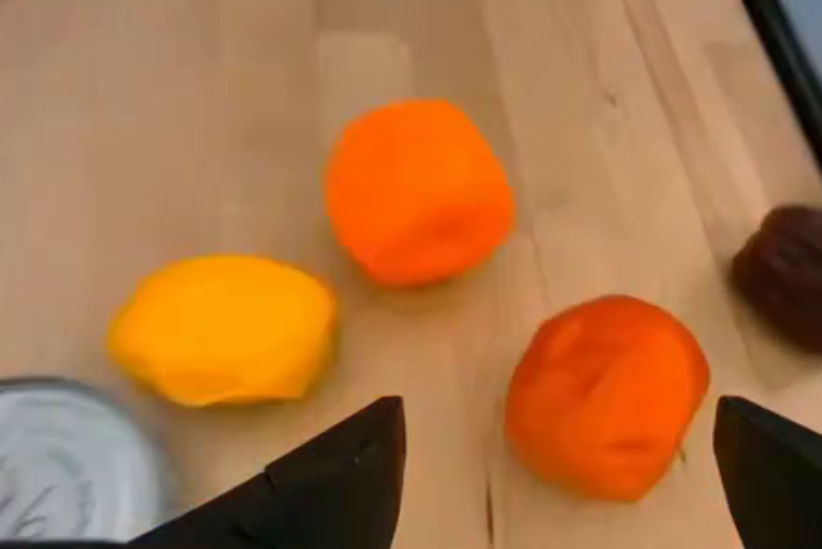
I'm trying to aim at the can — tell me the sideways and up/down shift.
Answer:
Roughly 153 mm left and 46 mm down.
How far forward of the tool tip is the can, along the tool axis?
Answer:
59 mm or so.
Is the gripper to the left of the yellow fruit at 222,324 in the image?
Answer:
no
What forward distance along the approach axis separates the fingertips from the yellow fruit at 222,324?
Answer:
That'd be 93 mm.
